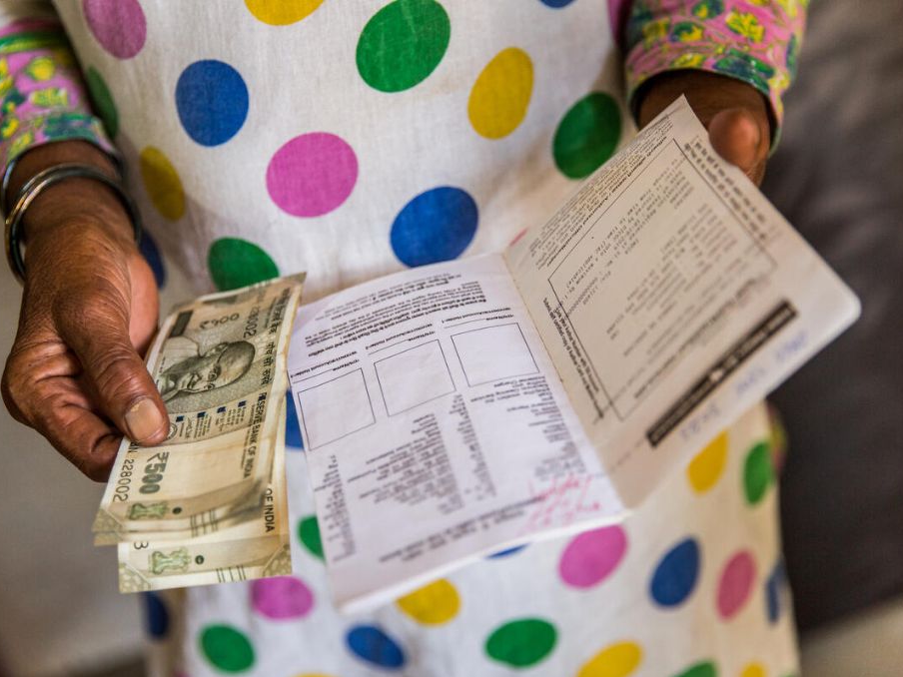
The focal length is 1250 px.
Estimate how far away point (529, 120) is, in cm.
62.4
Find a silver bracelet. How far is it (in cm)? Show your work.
Position in the image: (41, 186)
Edge pixels: (3, 232), (115, 179)
Size in the image = sqrt((115 - 3)**2 + (232 - 179)**2) = 124 px
True size ~ 6.2 cm
Depth = focal length * true size / size in the image = 1250 * 6.2 / 124 = 62.5 cm
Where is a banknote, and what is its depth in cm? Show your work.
Position in the image: (207, 417)
Edge pixels: (154, 534), (271, 281)
Size in the image = sqrt((271 - 154)**2 + (534 - 281)**2) = 279 px
True size ~ 12.4 cm
Depth = focal length * true size / size in the image = 1250 * 12.4 / 279 = 55.6 cm
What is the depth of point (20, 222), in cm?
63.6
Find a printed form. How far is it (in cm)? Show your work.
Position in the image: (550, 364)
Edge pixels: (318, 503), (792, 229)
Size in the image = sqrt((792 - 318)**2 + (503 - 229)**2) = 547 px
True size ~ 22.7 cm
Depth = focal length * true size / size in the image = 1250 * 22.7 / 547 = 51.9 cm
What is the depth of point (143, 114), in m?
0.618
